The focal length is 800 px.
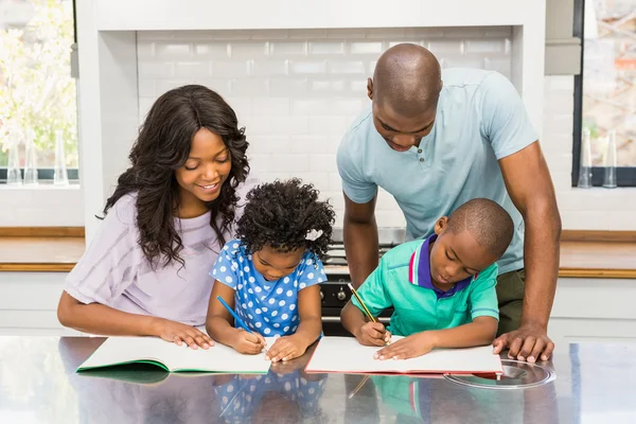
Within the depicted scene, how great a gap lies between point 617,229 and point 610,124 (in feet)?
1.72

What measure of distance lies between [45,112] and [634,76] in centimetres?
296

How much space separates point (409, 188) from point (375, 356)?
59cm

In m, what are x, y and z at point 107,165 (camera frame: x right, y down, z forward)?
(-0.89, -0.20, 3.38)

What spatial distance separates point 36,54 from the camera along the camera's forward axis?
13.5 feet

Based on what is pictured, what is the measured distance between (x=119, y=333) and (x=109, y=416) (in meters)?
0.61

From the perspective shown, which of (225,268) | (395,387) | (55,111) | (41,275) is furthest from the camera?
(55,111)

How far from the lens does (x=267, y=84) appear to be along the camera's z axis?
3721mm

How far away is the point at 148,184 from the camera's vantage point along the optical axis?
6.70 ft

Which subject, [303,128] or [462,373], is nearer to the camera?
[462,373]

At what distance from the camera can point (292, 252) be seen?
1.92m

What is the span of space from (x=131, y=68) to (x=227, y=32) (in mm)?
470

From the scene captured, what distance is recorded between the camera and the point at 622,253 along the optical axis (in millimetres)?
3420

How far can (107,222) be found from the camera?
2088 millimetres

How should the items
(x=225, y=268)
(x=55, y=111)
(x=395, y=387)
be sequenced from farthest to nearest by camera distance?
1. (x=55, y=111)
2. (x=225, y=268)
3. (x=395, y=387)

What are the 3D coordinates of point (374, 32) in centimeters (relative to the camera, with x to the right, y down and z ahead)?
(26, -82, 364)

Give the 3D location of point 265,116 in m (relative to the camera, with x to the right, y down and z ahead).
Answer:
(-0.25, -0.45, 3.74)

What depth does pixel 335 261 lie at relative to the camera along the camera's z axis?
3.21m

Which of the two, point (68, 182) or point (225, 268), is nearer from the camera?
point (225, 268)

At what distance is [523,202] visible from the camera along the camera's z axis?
1928 millimetres

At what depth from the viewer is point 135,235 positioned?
82.3 inches

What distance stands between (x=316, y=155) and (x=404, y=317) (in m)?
1.78

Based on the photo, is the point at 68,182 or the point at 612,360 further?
the point at 68,182
